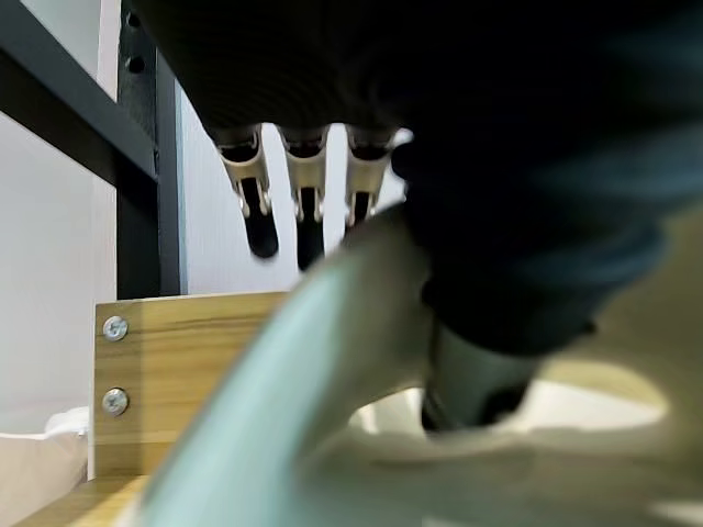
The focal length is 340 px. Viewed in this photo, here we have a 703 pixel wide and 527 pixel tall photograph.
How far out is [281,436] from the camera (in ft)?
0.219

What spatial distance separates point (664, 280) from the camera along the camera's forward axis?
11.8 centimetres

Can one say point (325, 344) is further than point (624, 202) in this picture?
Yes

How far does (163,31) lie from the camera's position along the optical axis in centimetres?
6.2

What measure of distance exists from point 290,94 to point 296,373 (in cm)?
6.1

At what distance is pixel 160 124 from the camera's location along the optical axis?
16.1cm

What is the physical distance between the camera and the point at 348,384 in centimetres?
7.7

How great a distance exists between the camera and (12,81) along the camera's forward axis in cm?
7.1

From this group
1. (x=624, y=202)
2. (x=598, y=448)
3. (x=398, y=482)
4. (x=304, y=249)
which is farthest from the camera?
(x=304, y=249)

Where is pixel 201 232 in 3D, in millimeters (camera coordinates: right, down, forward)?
(-77, -26, 168)

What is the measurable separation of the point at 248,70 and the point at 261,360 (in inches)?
2.33

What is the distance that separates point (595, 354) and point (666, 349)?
0.069ft

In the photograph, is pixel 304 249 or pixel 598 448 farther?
pixel 304 249

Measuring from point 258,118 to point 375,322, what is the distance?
5.9cm

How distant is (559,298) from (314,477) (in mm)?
50

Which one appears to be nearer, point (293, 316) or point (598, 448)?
point (293, 316)

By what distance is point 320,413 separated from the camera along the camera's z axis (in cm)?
7.3

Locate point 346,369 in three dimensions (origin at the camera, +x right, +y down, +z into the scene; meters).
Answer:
(-0.003, 0.019, 0.075)

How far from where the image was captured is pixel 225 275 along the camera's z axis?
0.169 m

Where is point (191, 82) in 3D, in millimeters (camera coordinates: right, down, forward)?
(-38, -46, 78)

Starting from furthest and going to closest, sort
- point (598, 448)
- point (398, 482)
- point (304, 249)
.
point (304, 249) > point (598, 448) > point (398, 482)

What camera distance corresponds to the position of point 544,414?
0.326 ft
